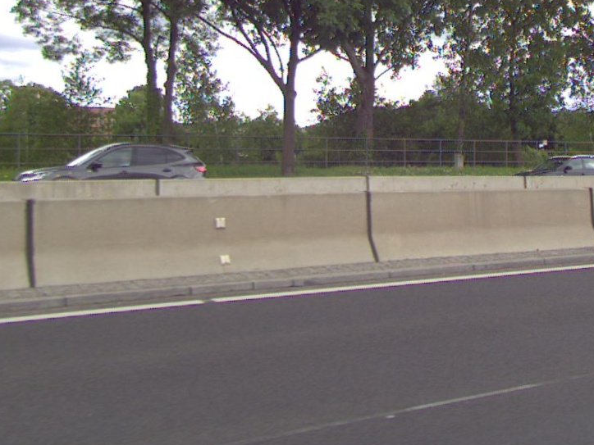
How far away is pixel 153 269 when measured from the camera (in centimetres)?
777

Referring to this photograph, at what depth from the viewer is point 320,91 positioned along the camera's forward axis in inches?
1628

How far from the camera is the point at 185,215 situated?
26.4ft

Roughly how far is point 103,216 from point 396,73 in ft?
113

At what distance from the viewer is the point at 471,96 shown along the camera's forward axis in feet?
128

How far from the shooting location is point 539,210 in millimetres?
10159

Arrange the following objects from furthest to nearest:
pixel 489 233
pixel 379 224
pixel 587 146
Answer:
1. pixel 587 146
2. pixel 489 233
3. pixel 379 224

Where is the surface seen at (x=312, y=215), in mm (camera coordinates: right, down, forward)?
(187, -85, 8717)

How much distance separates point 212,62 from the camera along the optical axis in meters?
39.3

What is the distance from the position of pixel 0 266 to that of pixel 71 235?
25.7 inches

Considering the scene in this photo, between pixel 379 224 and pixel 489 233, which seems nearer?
pixel 379 224

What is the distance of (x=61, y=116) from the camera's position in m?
34.4

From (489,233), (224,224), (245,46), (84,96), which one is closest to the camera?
(224,224)

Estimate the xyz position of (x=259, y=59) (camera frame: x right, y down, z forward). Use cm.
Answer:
(-124, -529, 2712)

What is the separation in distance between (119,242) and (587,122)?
47618 millimetres

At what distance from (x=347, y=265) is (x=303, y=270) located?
0.45 meters

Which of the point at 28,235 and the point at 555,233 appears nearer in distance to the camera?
the point at 28,235

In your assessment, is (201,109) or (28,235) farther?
(201,109)

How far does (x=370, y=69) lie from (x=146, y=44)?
35.3 feet

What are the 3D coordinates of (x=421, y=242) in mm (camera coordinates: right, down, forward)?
(1422, 213, 9172)

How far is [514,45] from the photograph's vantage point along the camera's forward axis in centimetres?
4164

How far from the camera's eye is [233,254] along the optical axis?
26.8 ft

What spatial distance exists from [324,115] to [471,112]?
10501mm
